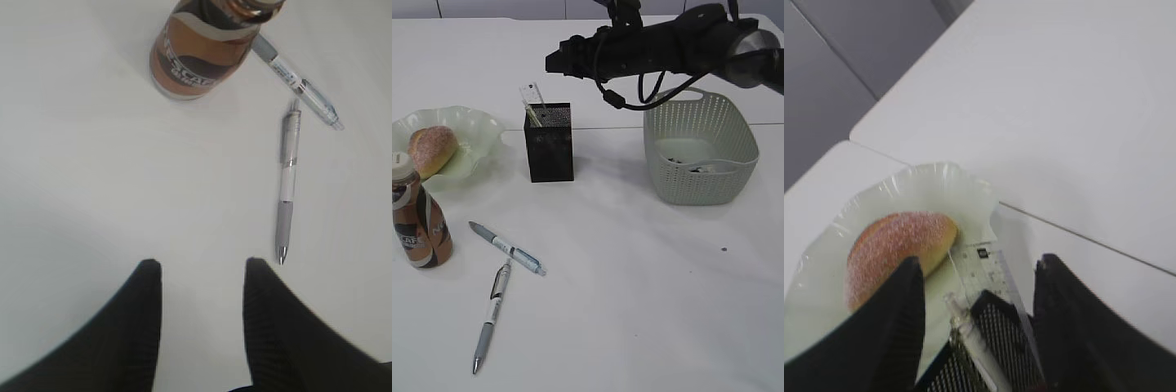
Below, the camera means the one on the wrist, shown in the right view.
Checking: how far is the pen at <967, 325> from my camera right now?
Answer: 19.2 cm.
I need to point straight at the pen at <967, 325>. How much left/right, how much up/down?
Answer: 0.4 cm left, 6.8 cm down.
